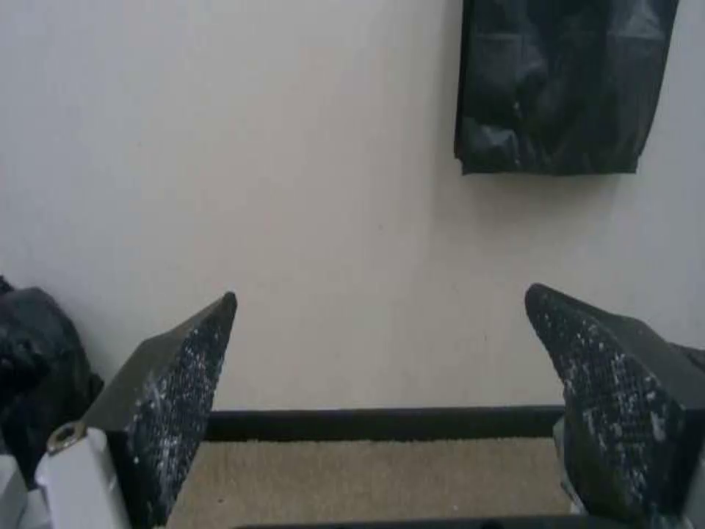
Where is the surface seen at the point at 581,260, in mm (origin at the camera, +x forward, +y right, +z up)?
(610, 398, 14)

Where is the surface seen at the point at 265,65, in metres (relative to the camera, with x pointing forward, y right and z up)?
(0.506, -0.124, 0.220)

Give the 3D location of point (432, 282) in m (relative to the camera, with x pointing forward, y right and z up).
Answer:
(0.629, 0.141, -0.016)

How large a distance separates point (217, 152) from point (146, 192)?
131mm

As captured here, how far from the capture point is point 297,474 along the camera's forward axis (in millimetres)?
700

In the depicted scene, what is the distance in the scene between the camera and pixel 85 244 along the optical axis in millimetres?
595

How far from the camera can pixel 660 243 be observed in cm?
59.8

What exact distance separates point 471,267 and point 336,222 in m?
0.24

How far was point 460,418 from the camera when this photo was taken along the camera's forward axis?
0.71 m

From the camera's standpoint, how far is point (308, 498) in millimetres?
674

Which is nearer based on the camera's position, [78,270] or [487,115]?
[487,115]

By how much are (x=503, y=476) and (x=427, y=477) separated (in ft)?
0.48

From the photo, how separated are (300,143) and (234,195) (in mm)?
126

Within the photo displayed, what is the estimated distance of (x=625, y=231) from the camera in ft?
1.94

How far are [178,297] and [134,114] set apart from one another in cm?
23.8

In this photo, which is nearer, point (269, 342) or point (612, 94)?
point (612, 94)

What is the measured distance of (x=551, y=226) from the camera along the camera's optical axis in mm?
591

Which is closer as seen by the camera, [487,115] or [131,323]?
[487,115]

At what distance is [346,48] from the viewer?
1.642 feet

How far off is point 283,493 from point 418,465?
262 millimetres
